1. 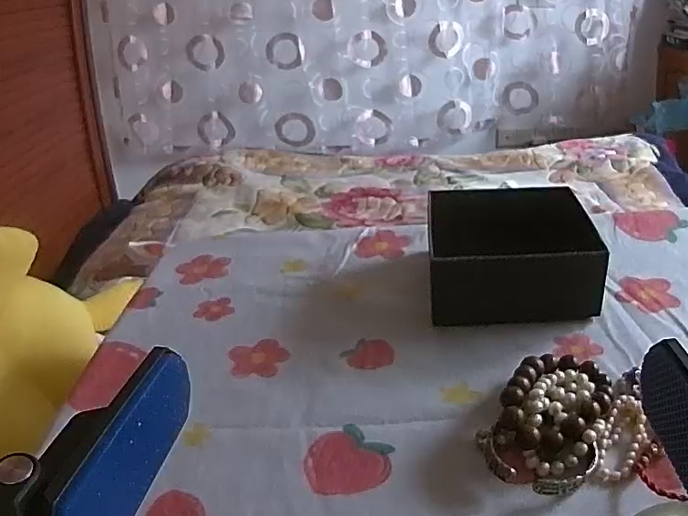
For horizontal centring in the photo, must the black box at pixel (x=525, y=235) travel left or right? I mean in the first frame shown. Left
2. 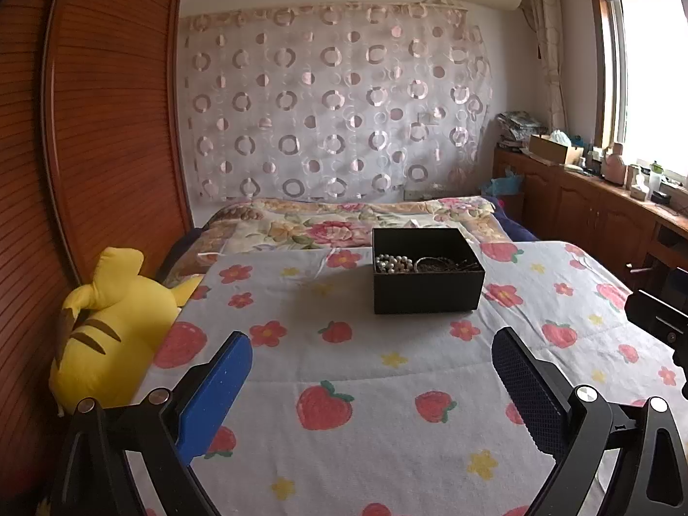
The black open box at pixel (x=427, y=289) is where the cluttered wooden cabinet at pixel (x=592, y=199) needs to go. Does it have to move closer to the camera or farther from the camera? Closer
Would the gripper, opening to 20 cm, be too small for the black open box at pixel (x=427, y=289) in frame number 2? No
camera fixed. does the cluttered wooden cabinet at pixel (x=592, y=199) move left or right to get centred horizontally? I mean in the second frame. Left
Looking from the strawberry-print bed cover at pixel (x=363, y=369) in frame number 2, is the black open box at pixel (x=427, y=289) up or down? Up
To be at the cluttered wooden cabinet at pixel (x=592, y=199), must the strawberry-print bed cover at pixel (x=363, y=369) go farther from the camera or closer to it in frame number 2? Farther
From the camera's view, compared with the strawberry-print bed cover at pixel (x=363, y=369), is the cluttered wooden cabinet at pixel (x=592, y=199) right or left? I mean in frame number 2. Right
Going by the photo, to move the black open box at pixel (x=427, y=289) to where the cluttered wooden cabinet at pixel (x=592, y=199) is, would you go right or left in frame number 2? Right
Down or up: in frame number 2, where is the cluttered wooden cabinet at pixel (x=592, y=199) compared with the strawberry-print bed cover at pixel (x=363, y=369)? Up
